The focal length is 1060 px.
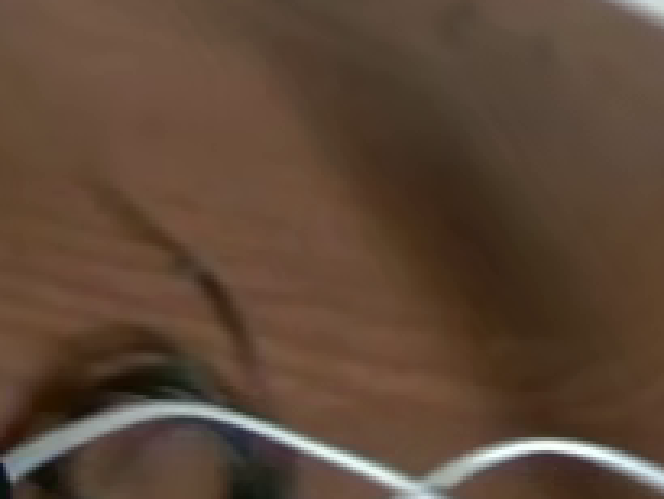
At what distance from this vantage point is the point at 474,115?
68.4 cm

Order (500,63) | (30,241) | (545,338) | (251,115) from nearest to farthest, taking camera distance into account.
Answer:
(30,241)
(251,115)
(545,338)
(500,63)

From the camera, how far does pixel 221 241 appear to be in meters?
0.540

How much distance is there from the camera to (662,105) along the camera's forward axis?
32.64 inches

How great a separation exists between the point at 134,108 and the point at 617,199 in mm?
375

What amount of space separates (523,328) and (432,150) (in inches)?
4.86

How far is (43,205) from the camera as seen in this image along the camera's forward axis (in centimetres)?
49.0

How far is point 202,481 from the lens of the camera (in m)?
0.495

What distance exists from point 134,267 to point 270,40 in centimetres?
16.6

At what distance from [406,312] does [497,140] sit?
0.156 metres

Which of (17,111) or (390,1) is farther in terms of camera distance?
(390,1)

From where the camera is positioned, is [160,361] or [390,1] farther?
[390,1]

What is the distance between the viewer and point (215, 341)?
520 mm

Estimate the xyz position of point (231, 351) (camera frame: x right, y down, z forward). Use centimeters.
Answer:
(-4.6, 4.8, 52.3)

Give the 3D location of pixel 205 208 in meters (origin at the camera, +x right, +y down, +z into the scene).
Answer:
(-0.061, -0.021, 0.539)

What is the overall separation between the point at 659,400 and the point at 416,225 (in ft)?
0.734

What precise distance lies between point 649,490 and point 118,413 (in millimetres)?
360

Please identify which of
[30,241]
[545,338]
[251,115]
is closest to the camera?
[30,241]

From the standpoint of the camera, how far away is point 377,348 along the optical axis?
1.889ft

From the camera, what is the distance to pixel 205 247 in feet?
1.745

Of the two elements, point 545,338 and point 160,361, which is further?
point 545,338

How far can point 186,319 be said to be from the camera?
1.688 ft

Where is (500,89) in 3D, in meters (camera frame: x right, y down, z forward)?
(0.116, -0.110, 0.709)
